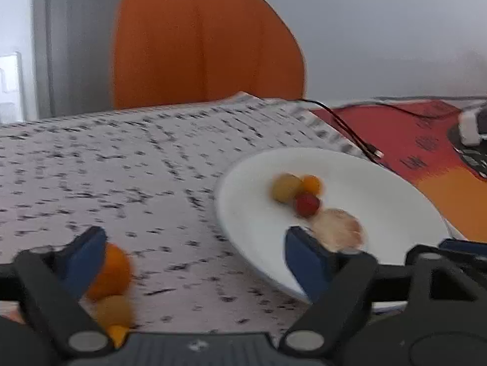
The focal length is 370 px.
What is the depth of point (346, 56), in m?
1.089
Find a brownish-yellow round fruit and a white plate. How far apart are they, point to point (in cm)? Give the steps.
Brownish-yellow round fruit: at (284, 186), depth: about 33.5 cm
White plate: at (398, 217), depth: about 31.1 cm
Offset across the image: about 11.5 cm
Depth offset = 33.5 - 31.1 = 2.4 cm
Distance = sqrt(offset across the image^2 + depth offset^2) = sqrt(11.5^2 + 2.4^2) = 11.7 cm
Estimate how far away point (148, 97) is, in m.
0.698
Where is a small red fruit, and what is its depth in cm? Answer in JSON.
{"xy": [306, 204], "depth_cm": 31.9}
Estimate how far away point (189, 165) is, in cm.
39.2
